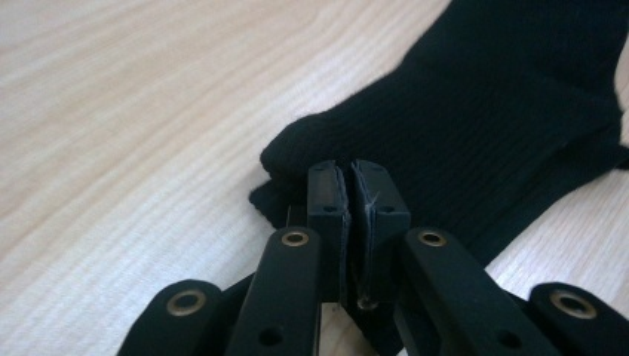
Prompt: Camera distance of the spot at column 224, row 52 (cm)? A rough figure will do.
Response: 16 centimeters.

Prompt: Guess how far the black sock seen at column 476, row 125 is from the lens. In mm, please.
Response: 132 millimeters.

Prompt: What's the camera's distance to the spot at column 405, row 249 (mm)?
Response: 72 millimeters.

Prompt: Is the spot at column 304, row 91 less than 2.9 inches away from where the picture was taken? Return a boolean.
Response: False

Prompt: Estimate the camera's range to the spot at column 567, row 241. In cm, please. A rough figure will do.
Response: 12 centimeters.

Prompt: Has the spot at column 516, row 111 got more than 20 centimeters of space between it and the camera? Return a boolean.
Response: False

